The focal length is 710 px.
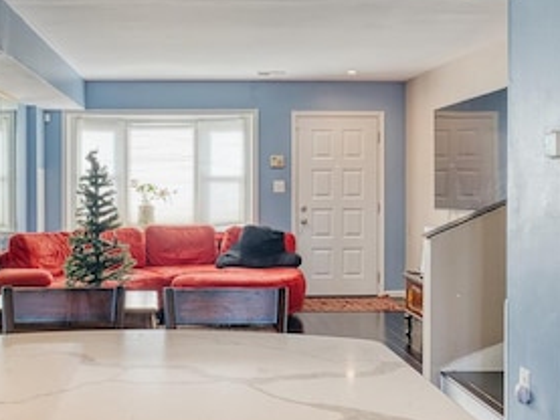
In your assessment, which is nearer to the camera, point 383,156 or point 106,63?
point 106,63

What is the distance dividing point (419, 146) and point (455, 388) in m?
4.06

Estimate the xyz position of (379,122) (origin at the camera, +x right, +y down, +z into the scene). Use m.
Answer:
(1.09, -1.00, 8.25)

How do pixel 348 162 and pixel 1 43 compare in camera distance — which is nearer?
pixel 1 43

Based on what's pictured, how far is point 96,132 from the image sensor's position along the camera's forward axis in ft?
26.0

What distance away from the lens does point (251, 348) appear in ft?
5.76

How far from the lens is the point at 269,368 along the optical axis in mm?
1572

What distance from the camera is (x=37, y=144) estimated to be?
750 centimetres

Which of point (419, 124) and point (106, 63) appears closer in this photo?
point (106, 63)

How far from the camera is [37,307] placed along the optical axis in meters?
2.04

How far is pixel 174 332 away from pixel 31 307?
472 millimetres

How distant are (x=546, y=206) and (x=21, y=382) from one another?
2308 millimetres

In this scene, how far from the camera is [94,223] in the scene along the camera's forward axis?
3.48m

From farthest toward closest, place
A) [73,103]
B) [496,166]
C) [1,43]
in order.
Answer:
[73,103], [496,166], [1,43]

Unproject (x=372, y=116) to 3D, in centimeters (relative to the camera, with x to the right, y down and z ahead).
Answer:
(102, -107, 824)

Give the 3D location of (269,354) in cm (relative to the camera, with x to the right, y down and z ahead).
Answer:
(-3, 34, 170)

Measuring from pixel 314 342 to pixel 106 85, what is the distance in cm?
654

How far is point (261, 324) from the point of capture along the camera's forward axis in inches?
81.4

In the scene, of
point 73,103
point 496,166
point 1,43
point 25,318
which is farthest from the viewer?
point 73,103

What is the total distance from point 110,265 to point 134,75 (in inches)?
172

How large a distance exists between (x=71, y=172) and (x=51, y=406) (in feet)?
22.7

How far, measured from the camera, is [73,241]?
11.4 feet

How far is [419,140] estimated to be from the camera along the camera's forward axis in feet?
25.8
